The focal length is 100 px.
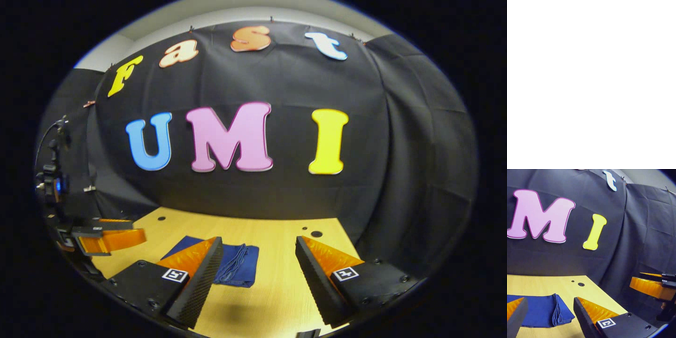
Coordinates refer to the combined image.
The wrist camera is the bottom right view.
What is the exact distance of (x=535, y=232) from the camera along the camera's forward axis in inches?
15.90

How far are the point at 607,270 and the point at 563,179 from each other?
86.0cm

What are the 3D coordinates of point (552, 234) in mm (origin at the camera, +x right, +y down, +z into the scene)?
(-186, -110, 459)

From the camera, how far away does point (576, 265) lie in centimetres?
68.6

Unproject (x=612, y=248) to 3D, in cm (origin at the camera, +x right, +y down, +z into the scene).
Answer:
(17.7, -4.7, 82.7)

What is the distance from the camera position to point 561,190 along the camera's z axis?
1.276 ft

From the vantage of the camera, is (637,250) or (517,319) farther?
(637,250)

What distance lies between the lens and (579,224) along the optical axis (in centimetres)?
53.8

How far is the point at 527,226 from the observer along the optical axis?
1.216ft

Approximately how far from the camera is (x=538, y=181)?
30.1 cm

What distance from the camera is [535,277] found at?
60.1cm

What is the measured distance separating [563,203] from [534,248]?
0.988 feet

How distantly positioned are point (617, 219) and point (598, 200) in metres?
0.246

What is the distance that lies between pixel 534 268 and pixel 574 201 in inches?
19.54

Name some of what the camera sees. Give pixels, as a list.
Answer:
- dark blue jeans (540, 310)

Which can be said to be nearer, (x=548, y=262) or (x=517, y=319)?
(x=517, y=319)

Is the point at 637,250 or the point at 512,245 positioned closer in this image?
the point at 512,245

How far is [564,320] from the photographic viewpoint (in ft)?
1.073
